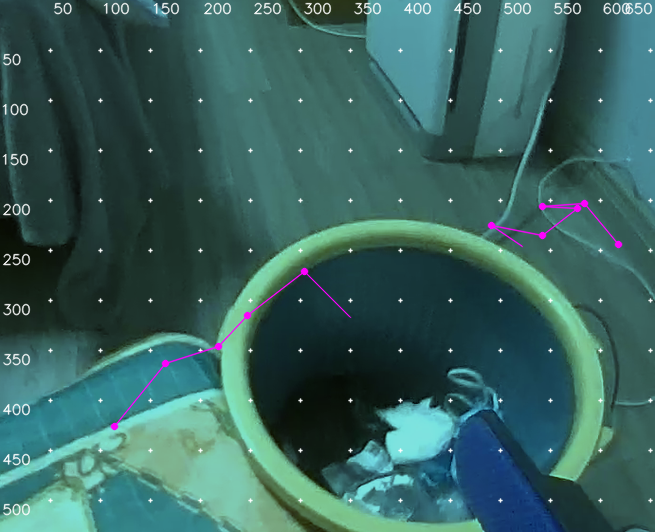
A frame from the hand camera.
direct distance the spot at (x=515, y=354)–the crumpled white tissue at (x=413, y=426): 106mm
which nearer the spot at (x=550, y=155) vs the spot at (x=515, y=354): the spot at (x=515, y=354)
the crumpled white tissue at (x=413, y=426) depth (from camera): 484mm
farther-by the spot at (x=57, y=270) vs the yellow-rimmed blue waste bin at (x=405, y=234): 301mm
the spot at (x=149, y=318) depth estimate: 714mm
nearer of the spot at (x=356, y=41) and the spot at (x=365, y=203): the spot at (x=365, y=203)
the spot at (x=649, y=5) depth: 735mm
